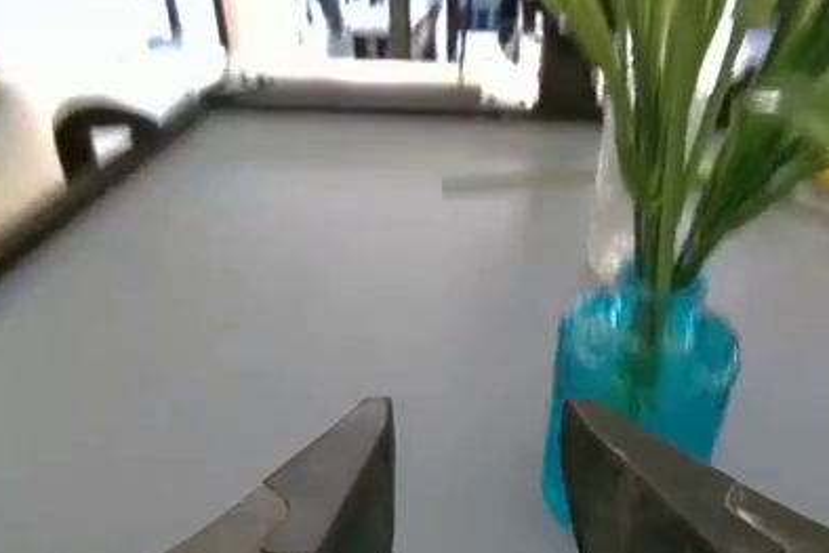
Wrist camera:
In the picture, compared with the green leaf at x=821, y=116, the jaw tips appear lower.
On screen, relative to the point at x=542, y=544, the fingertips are higher.
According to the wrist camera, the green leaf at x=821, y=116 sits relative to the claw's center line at 4.7cm up.
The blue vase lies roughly 14.3cm from the fingertips.
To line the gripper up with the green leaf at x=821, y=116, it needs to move 6.6cm to the right.
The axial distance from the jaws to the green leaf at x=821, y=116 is 3.5cm.
